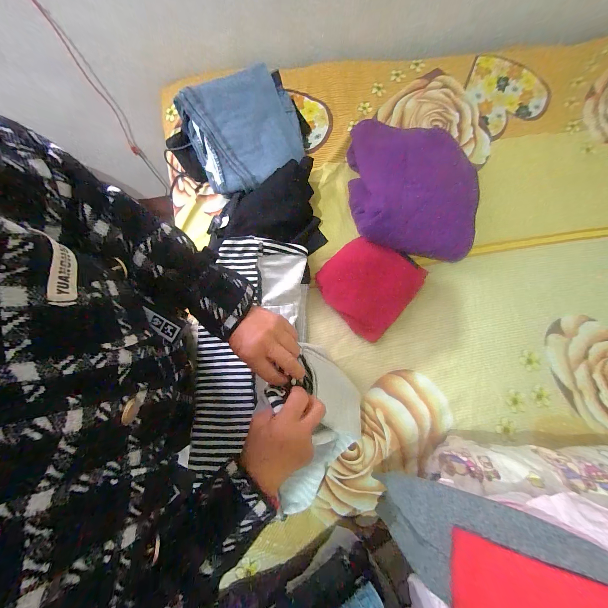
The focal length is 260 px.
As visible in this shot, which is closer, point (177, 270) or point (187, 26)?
point (177, 270)

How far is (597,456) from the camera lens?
429mm

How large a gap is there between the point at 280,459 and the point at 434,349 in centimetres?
42.6

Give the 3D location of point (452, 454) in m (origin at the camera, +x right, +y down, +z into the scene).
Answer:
(0.245, 0.247, 0.421)

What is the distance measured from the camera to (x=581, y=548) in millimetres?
299

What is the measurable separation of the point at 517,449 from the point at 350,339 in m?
0.336

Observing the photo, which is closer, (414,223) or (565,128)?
(414,223)

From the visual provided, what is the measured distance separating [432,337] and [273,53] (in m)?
0.819

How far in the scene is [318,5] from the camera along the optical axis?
1.884 ft

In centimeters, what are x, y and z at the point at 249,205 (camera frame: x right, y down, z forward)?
(-11.9, -21.4, 55.5)

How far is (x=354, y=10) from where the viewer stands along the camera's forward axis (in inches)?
23.78

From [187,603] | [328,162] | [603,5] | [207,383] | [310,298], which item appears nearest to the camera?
[187,603]

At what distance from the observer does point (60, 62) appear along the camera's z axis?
588 millimetres

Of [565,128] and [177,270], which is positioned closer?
[177,270]

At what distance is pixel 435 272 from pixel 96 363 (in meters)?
0.614

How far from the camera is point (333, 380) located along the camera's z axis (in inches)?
16.49

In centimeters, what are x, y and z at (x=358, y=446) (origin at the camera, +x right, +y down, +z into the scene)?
(10.8, 28.4, 51.0)

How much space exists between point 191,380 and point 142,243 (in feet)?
1.075

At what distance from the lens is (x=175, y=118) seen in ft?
2.096

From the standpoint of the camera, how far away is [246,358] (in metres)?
0.286

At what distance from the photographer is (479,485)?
38.2cm

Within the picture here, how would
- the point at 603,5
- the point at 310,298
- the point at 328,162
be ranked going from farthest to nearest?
the point at 603,5 → the point at 328,162 → the point at 310,298

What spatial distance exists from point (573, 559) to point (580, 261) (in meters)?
0.592
